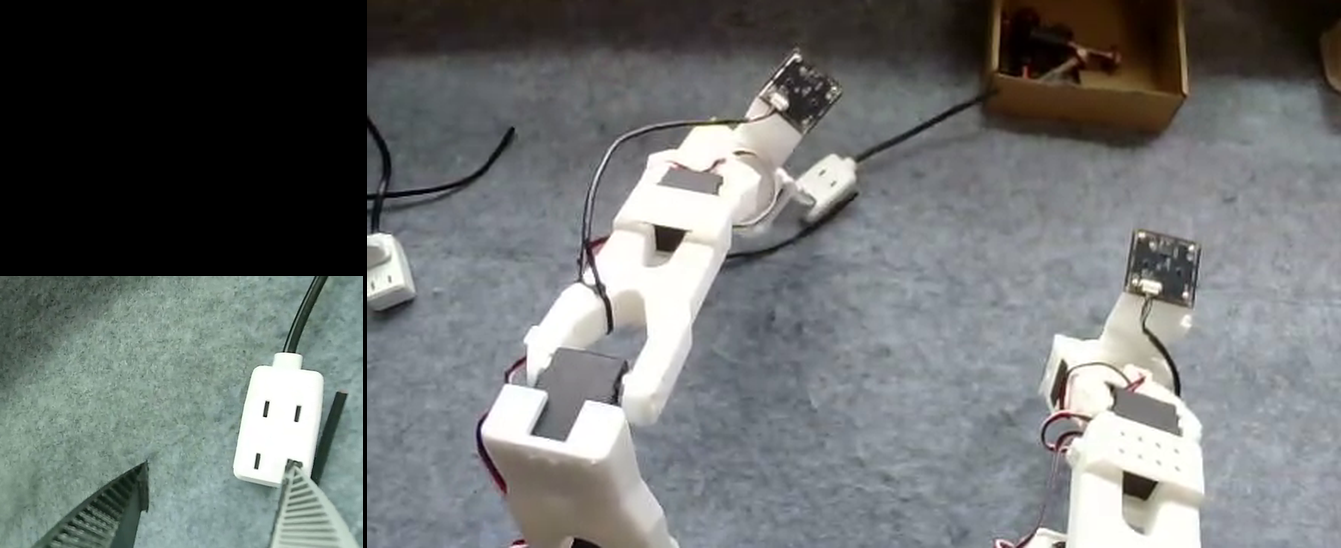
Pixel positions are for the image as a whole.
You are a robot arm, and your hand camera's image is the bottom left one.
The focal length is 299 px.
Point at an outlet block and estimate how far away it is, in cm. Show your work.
Location: (278, 426)
Edge pixels: (269, 485), (293, 353)
Size in the image = √((293 - 269)² + (485 - 353)²) = 134 px
Real size ≈ 5.9 cm
Distance = focal length × real size / size in the image = 299 × 5.9 / 134 = 13.2 cm
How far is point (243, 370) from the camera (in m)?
0.153
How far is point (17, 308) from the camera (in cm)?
22.5
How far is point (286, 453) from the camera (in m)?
0.120
